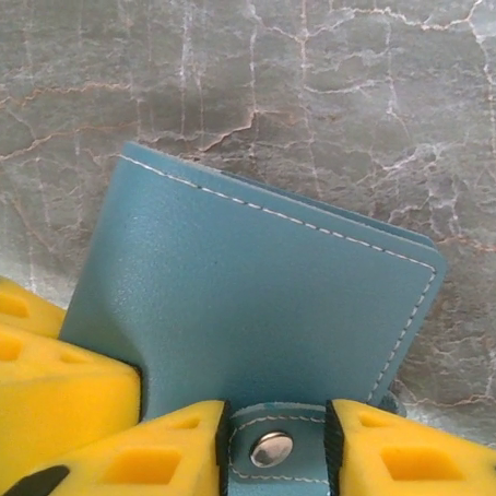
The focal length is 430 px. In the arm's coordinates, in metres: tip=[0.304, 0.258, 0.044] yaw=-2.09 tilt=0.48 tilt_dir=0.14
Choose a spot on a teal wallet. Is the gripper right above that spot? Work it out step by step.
Teal wallet: at (268, 299)
Where the gripper would land: (282, 419)
Offset right in the picture ≈ -0.001 m
Offset up in the picture ≈ 0.027 m
Picture right, in the arm's axes = (cos(yaw), sin(yaw)) = (cos(-2.09), sin(-2.09)) = (-0.496, -0.868)
Picture up, in the arm's axes = (-sin(yaw), cos(yaw)) = (0.868, -0.496)
Move = offset right × picture right + offset up × picture up = -0.001 × (-0.496, -0.868) + 0.027 × (0.868, -0.496) = (0.024, -0.013) m
Target = tip + move = (0.304, 0.258) + (0.024, -0.013) = (0.328, 0.245) m
Distance to move = √(0.024² + (-0.013)²) = 0.027 m
Lined up (within 0.02 m)? 0.027 ≥ 0.02, so no
